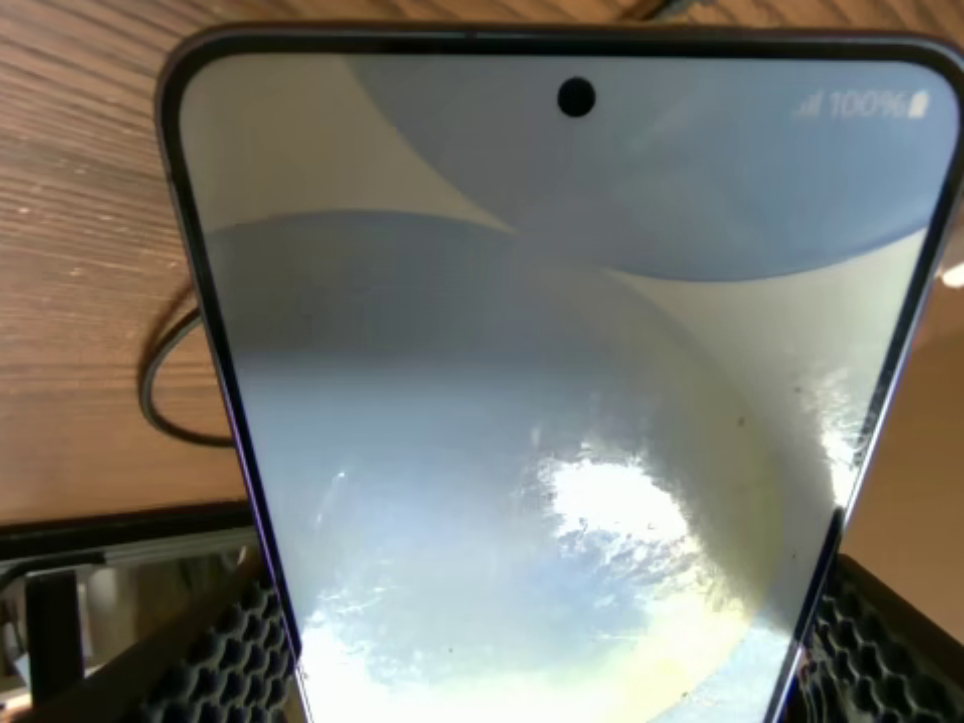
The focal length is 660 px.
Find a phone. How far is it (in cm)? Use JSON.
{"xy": [562, 240], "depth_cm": 6.6}
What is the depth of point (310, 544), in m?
0.08
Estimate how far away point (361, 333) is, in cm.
7.0
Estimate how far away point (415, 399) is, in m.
0.07
